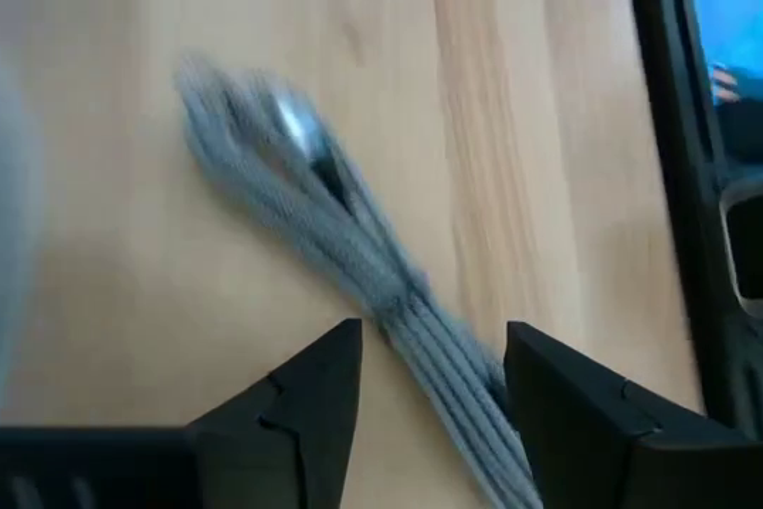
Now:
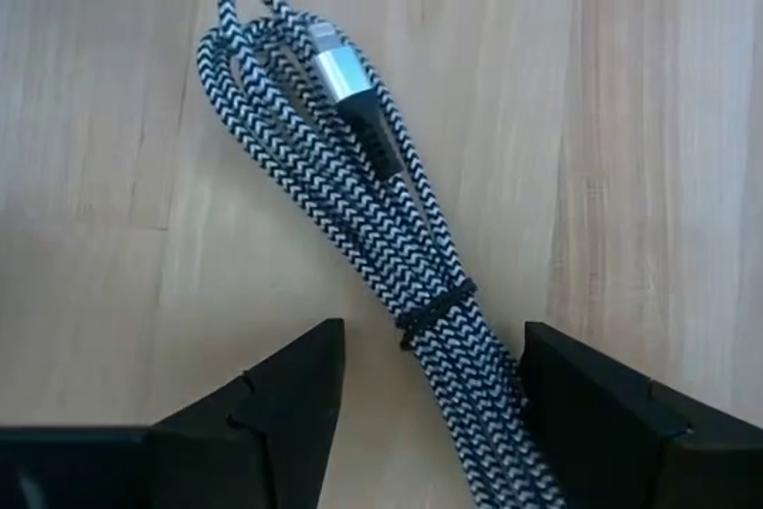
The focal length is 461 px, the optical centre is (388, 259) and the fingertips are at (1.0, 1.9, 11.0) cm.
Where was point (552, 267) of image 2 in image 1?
[459, 284]
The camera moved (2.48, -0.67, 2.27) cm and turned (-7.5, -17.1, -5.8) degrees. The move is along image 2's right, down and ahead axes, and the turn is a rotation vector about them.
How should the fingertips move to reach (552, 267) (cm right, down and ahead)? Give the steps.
Same point in image 1: (459, 284)
Lens distortion: small
With the camera's turn undone = (459, 284) rotated by (7.5, 17.1, 5.8) degrees = (611, 238)
Shift in x = 611 - 552 = 59 px
Pixels from centre = 611 - 388 = 223 px
Depth = (focal length · move right - pixels from centre · move ahead) / shift = (461 · 2.48 - 223 · 2.27) / 59 = (1143.28 - 506.21) / 59 = 637.07 / 59 = 10.8 cm
Right of the camera = (x - centre x) · depth / focal length = (552 - 388) · 10.8 / 461 = 3.8 cm
Down from the camera = (y - centre y) · depth / focal length = (267 - 259) · 10.8 / 461 = 0.2 cm
From the fingertips = (right, down, depth) - fingertips = (3.8, 0.2, 10.8) - (1.0, 1.9, 11.0) = (2.8, -1.7, -0.2) cm
If I closed now, would that point be between the fingertips? maybe
